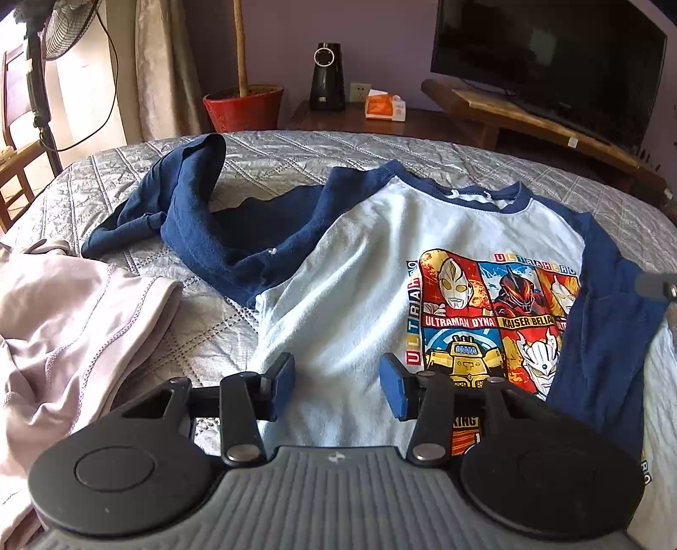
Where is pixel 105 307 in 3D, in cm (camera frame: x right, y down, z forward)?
(-14.7, 1.3, 16.2)

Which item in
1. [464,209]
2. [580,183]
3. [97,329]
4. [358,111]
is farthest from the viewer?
[358,111]

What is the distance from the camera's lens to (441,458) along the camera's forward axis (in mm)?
57

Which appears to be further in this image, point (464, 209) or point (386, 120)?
point (386, 120)

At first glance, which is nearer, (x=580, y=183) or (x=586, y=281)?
(x=586, y=281)

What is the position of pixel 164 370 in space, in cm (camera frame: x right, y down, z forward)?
(-9.3, 4.5, 15.0)

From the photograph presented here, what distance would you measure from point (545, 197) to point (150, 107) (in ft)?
3.287

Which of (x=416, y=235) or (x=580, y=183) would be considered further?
(x=580, y=183)

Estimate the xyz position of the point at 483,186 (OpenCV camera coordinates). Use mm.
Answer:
(165, -113, 310)

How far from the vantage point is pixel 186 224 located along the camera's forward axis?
0.182m

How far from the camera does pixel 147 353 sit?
0.491ft

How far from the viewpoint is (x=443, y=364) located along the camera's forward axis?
0.155 metres

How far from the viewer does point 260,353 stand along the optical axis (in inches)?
6.09

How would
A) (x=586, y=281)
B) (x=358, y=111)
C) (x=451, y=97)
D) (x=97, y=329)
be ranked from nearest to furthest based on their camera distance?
(x=97, y=329) → (x=586, y=281) → (x=451, y=97) → (x=358, y=111)

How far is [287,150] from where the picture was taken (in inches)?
13.68

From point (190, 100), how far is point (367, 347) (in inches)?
37.70

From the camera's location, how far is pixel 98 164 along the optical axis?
1.157ft

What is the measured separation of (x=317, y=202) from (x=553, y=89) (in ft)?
3.366

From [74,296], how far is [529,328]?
0.311m

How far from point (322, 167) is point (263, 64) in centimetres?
89.1

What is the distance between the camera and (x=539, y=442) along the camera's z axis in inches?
2.14

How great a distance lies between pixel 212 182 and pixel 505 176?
33.1 cm

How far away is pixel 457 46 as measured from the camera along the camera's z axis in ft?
2.135
